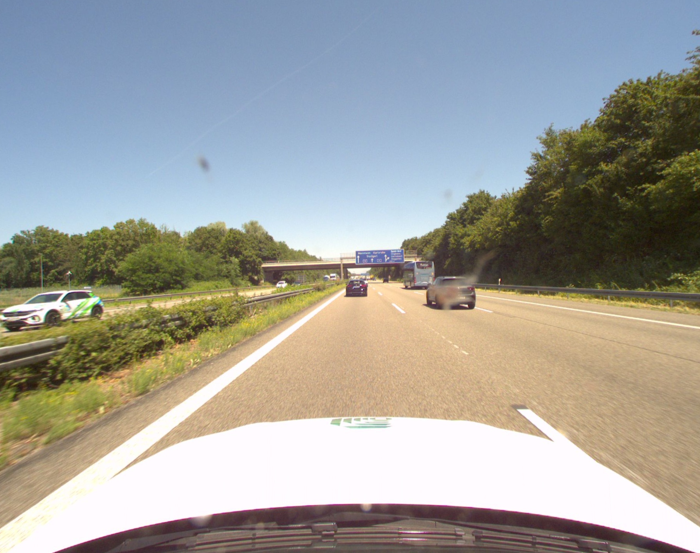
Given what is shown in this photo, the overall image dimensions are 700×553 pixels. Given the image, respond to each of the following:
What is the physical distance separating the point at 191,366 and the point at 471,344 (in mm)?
5782

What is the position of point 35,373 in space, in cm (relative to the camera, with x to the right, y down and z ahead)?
(-494, 151, 603)

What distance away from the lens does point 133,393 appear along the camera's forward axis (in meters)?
5.35

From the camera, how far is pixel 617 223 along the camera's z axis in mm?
25062

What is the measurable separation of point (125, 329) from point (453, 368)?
232 inches

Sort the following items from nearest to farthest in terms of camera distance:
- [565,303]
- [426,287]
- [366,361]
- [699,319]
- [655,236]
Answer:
[366,361]
[699,319]
[565,303]
[655,236]
[426,287]

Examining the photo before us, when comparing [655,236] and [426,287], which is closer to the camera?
[655,236]

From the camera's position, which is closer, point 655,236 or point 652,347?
point 652,347

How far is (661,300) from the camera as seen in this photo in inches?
725

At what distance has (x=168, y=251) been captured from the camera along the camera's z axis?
71988mm

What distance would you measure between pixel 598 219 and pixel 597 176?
9.78 feet

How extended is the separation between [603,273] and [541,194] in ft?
47.4

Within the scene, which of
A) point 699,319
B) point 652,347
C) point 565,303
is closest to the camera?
point 652,347

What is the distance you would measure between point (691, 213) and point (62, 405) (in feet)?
92.0

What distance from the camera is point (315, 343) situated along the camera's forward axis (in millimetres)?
8987

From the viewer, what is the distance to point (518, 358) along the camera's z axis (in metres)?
7.00

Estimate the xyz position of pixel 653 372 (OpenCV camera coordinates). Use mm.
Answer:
(4660, 1456, 5728)

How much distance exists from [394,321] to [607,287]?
1714cm

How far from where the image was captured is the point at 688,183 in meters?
19.3

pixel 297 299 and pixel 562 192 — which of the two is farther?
pixel 562 192

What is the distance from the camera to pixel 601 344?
8.04 metres

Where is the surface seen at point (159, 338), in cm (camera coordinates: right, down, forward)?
(-396, 126, 790)

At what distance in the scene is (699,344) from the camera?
7.84m
